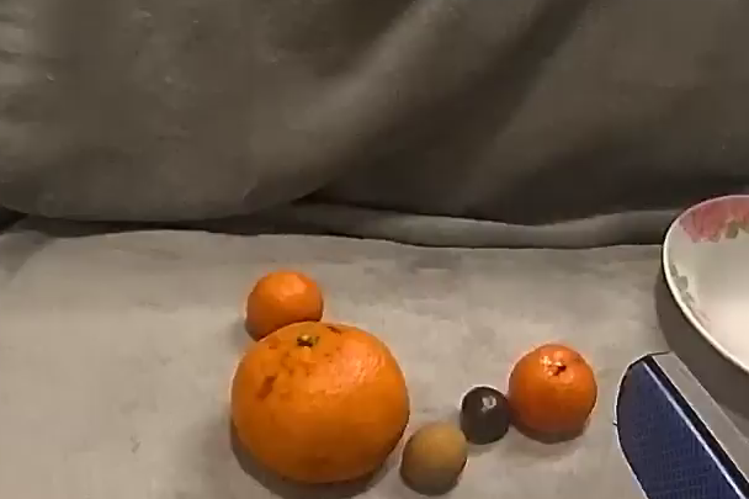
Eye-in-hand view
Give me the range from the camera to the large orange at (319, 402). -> approximately 27.4 cm
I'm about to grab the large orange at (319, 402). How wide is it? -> approximately 7.0 cm
